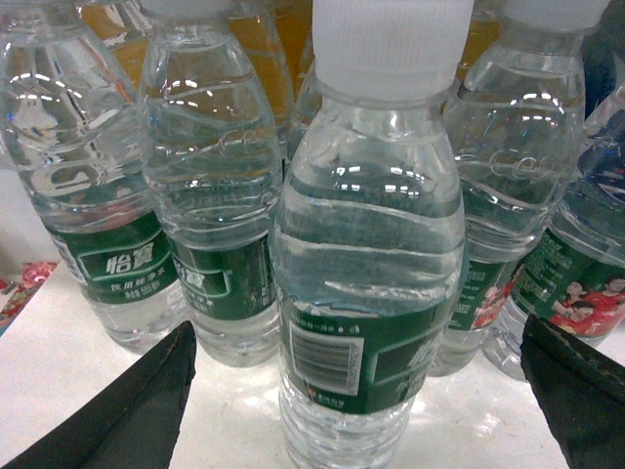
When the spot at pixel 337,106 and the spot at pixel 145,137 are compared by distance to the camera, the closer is the spot at pixel 337,106.
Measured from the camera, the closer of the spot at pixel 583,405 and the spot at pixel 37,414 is the spot at pixel 583,405.
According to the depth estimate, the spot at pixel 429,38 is 6.8 cm from the camera.
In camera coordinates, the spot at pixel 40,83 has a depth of 15.1 cm.
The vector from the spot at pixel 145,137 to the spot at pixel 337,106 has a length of 10.7 cm.
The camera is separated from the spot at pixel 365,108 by 8.0 cm.
